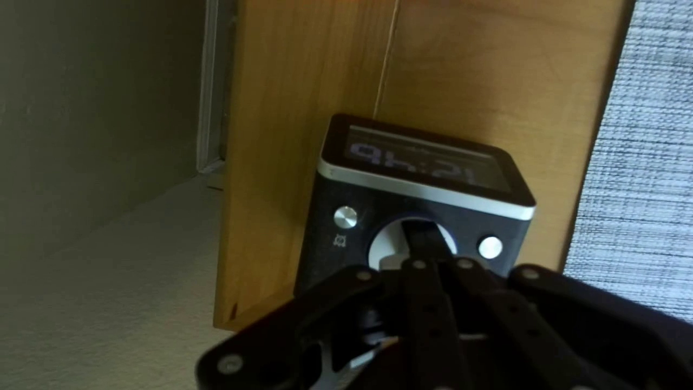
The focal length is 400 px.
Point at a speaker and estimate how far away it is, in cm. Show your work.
Pixel: (414, 198)
Edge pixels: (309, 202), (522, 242)
Size in the image = sqrt((522 - 309)^2 + (242 - 202)^2) = 217 px
True size ≈ 9.5 cm
Depth = focal length * true size / size in the image = 400 * 9.5 / 217 = 17.5 cm
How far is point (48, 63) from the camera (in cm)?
40.2
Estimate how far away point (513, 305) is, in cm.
9.8
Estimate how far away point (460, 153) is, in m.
0.20
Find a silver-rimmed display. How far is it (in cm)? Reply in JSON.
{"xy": [427, 162], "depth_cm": 18.7}
